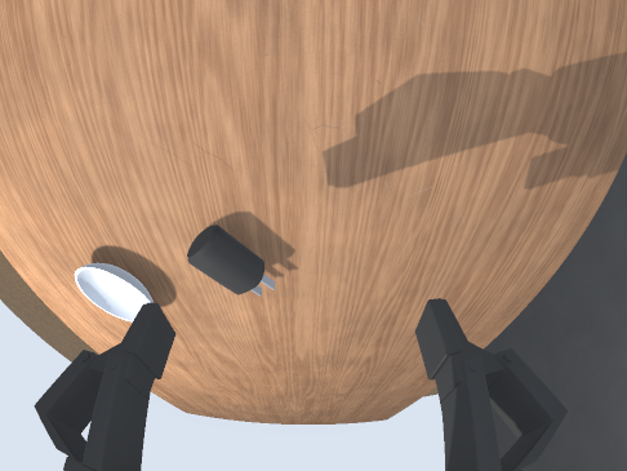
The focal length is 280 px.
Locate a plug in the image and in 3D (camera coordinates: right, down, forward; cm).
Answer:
(227,261), at (-4.9, 1.5, 15.4)

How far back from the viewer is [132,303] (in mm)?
223

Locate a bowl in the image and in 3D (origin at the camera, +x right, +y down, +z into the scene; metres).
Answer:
[112, 289], at (-0.187, 0.054, 0.213)

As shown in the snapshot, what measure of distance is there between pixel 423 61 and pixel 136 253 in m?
0.221

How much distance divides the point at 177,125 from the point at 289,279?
0.424ft

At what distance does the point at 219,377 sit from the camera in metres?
0.381

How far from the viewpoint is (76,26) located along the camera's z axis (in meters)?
0.073

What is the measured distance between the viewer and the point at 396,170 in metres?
0.141

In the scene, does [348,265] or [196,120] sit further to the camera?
[348,265]

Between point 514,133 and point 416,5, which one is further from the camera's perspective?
point 514,133

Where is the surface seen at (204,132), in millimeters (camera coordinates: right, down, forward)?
(-53, -50, 123)

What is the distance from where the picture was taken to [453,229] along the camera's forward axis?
17.1 centimetres

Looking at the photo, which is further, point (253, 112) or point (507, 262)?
point (507, 262)

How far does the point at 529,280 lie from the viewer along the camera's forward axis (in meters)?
0.224

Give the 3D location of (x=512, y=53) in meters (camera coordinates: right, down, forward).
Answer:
(0.099, -0.086, 0.092)

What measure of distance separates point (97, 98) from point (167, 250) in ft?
0.373

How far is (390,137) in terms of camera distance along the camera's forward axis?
12.8 cm

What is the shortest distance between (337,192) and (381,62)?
7.2 cm

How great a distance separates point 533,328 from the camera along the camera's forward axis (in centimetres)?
43.1
